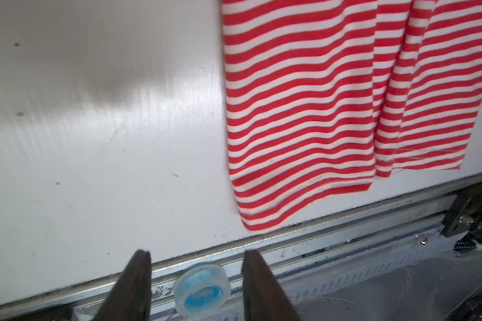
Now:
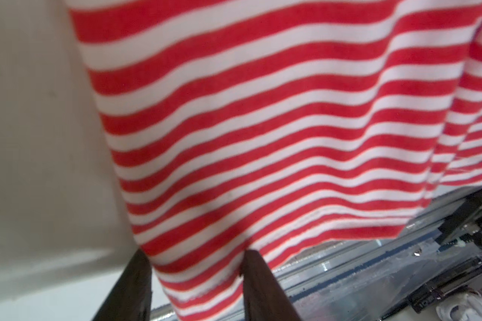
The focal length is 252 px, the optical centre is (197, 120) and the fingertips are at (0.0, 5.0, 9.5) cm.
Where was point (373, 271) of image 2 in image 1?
[384, 254]
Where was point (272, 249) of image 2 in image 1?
[297, 197]
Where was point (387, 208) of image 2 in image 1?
[357, 171]
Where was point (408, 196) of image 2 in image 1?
[367, 162]
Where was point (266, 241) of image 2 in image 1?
[293, 191]
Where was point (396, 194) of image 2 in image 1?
[357, 163]
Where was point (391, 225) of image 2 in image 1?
[362, 186]
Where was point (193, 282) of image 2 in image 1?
[258, 203]
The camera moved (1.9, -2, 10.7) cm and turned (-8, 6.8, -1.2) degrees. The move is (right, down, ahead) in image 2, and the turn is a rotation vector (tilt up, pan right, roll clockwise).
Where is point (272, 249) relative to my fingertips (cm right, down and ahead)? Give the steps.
Match in image 1: (297, 197)
Lens distortion: small
With the camera's turn undone = (297, 197) rotated by (8, -6.8, 1.2) degrees = (260, 159)
Shift in y = 159 - 249 = -90 px
Pixels from centre = 159 - 120 = 39 px
Depth = (focal length * move down - pixels from centre * move ahead) / shift = (252 * (-2) - 39 * 10.7) / (-90) = (-504 - 417.3) / (-90) = -921.3 / (-90) = 10.2 cm
Right of the camera: about 3.0 cm
Down from the camera: about 4.9 cm
From the fingertips = (right, down, depth) - fingertips = (3.0, 4.9, 10.2) - (0.0, 5.0, 9.5) = (3.0, -0.1, 0.7) cm
Would the fingertips close on that exact spot? maybe
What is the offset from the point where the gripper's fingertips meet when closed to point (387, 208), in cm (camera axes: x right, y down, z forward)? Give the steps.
Match in image 1: (357, 171)
Lens distortion: small
With the camera's turn undone = (357, 171) rotated by (8, -6.8, 1.2) degrees = (315, 136)
Shift in x = 315 - 387 = -72 px
Pixels from centre = 315 - 197 = 118 px
Depth = (focal length * move right - pixels from centre * move ahead) / shift = (252 * 1.9 - 118 * 10.7) / (-72) = (478.8 - 1262.6) / (-72) = -783.8 / (-72) = 10.9 cm
Right of the camera: about 8.3 cm
Down from the camera: about 3.5 cm
From the fingertips = (right, down, depth) - fingertips = (8.3, 3.5, 10.9) - (0.0, 5.0, 9.5) = (8.3, -1.5, 1.4) cm
Would the fingertips close on that exact spot? no
